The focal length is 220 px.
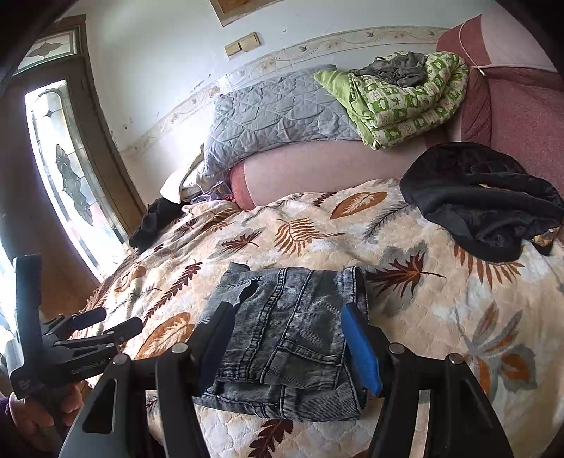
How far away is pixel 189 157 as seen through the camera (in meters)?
1.05

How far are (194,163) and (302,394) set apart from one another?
0.94 meters

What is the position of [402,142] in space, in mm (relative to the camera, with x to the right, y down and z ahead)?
(342, -312, 514)

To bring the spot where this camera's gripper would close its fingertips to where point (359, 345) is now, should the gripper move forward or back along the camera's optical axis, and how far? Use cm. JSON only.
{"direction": "back", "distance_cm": 4.4}

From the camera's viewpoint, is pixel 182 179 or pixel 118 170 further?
pixel 118 170

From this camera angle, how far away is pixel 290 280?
280 millimetres

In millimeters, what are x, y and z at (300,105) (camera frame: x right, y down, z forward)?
(44, -443, 565)

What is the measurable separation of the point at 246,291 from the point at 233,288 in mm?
49

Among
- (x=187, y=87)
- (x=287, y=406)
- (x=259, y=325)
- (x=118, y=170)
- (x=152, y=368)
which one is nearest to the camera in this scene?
(x=152, y=368)

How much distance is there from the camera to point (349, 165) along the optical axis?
23.85 inches

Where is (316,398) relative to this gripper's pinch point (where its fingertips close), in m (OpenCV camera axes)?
(0.026, 0.095, 0.027)

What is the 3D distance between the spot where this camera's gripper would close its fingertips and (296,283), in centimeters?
14.3

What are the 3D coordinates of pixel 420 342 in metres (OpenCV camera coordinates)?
(0.147, 0.103, 0.188)

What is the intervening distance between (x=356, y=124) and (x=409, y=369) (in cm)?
62.0

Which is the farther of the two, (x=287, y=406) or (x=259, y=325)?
(x=259, y=325)

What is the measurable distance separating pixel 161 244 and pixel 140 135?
2.896 feet

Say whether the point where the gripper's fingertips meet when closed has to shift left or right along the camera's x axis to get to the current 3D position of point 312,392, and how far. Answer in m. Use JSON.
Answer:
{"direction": "right", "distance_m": 0.023}

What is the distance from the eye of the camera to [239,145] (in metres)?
0.68

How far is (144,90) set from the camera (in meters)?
0.82

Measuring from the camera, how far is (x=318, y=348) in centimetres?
20.3

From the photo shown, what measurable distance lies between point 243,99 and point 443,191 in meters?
0.77

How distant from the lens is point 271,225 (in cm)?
55.6

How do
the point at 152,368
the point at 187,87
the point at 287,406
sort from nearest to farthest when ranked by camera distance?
the point at 152,368 < the point at 287,406 < the point at 187,87

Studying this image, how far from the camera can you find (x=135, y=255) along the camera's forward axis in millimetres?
774

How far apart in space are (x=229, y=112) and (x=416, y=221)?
76.2 centimetres

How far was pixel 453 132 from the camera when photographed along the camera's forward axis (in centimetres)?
45.7

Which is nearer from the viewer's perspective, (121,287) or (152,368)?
(152,368)
